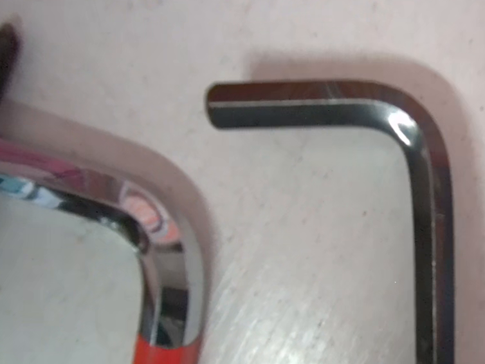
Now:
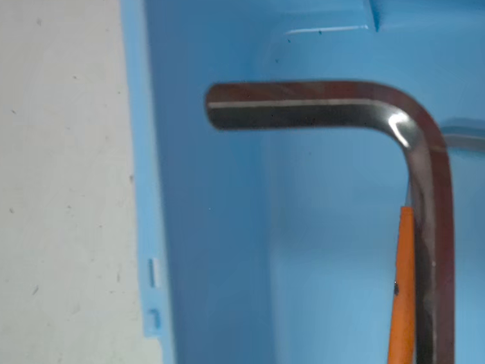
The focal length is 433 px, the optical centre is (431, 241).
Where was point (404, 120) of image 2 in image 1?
moved
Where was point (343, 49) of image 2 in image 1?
out of view
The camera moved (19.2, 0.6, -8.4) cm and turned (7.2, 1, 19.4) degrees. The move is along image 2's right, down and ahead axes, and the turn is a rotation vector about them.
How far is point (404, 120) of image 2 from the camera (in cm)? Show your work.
Same point in image 1: it moved, so can't triangulate
Estimated depth: about 8.3 cm
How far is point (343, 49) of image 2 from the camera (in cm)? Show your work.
Same point in image 1: out of view, so can't triangulate
Estimated depth: about 17.7 cm
